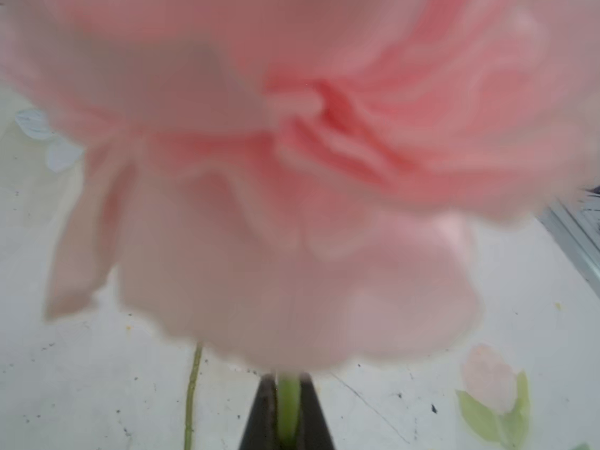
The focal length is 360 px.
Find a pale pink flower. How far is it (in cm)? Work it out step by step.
Pixel: (489, 377)
Edge pixels: (477, 400), (504, 360)
Span in pixels = √((504 - 477)² + (400 - 360)²) = 48 px
Physical span ≈ 3.7 cm
Distance from the camera = focal length × physical span / span in pixels = 360 × 3.7 / 48 = 27.8 cm
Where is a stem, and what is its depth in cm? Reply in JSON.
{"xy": [191, 394], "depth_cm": 27.4}
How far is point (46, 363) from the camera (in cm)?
28.3
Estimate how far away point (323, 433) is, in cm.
7.2
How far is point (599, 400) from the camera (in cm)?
27.6
